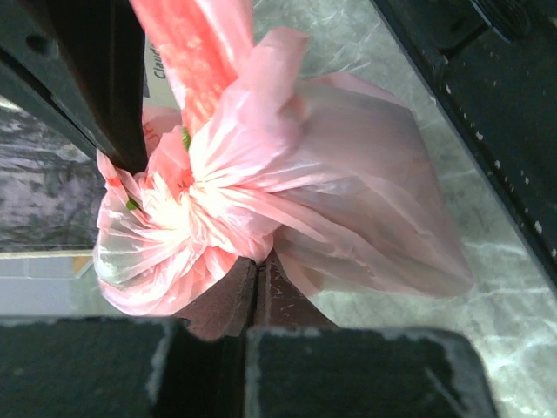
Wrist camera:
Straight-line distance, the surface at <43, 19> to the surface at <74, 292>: 686 mm.
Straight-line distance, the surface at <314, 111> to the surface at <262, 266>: 55 mm.
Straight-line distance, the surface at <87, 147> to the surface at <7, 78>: 39 mm.
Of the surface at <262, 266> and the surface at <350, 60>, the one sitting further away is the surface at <350, 60>.
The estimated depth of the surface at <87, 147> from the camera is 164 mm.
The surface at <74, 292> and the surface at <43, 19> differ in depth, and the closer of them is the surface at <43, 19>.
